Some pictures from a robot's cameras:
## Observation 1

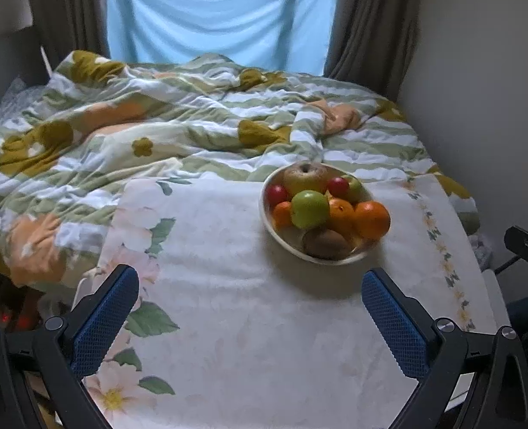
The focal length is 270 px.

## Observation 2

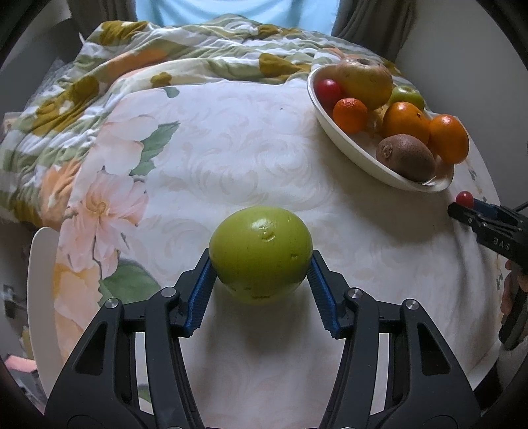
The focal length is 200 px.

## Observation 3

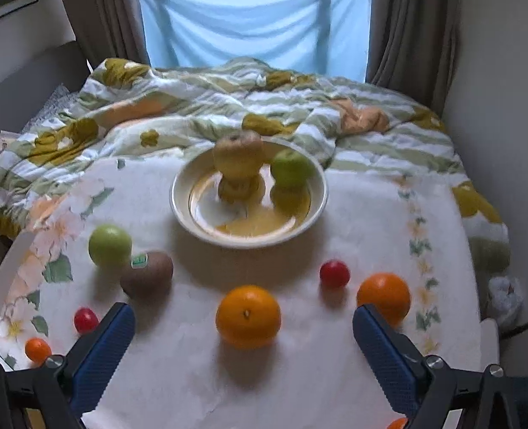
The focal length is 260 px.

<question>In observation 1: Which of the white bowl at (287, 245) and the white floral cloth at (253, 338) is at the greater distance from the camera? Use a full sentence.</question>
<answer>In terms of distance to the camera, between the white bowl at (287, 245) and the white floral cloth at (253, 338) the larger belongs to the white bowl.</answer>
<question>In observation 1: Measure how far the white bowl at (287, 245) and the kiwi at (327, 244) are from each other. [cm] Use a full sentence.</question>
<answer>The vector from the white bowl at (287, 245) to the kiwi at (327, 244) has a length of 5.2 cm.</answer>
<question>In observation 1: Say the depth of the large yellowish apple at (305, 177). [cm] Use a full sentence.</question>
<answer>The large yellowish apple at (305, 177) sits 38.8 cm from the camera.</answer>
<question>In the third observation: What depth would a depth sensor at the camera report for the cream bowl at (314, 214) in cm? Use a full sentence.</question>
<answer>The distance from the camera to the cream bowl at (314, 214) is 29.4 cm.</answer>
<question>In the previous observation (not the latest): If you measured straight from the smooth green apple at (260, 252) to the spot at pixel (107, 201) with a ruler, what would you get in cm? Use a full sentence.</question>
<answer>Taking depth into account, the smooth green apple at (260, 252) and the spot at pixel (107, 201) are 14.6 cm apart.</answer>
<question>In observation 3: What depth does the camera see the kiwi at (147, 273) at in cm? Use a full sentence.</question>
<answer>The kiwi at (147, 273) appears at a camera distance of 23.6 cm.</answer>
